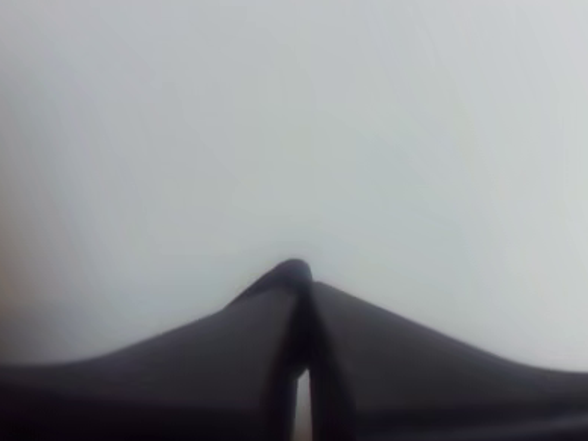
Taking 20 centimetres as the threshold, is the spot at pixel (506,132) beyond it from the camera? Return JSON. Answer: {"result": true}
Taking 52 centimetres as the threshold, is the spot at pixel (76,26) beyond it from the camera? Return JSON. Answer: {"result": false}
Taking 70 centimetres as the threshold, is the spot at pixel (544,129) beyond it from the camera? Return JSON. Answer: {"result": false}
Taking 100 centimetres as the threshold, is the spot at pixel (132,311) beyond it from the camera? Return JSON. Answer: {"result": false}
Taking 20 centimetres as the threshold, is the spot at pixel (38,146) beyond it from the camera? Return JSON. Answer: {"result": true}
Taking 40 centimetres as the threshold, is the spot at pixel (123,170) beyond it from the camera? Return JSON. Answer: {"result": true}
